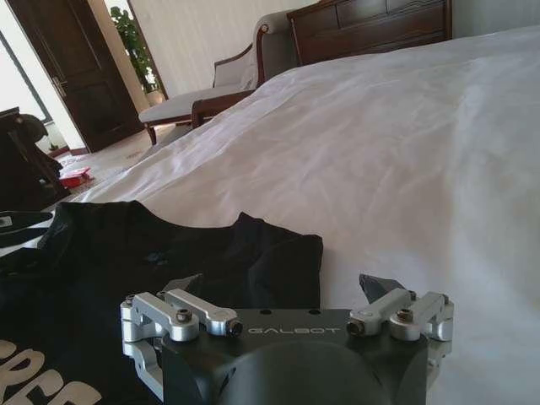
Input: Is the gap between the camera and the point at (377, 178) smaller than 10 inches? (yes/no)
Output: no
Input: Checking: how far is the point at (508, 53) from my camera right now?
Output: roughly 25.7 inches
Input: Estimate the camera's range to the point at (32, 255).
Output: roughly 13.6 inches
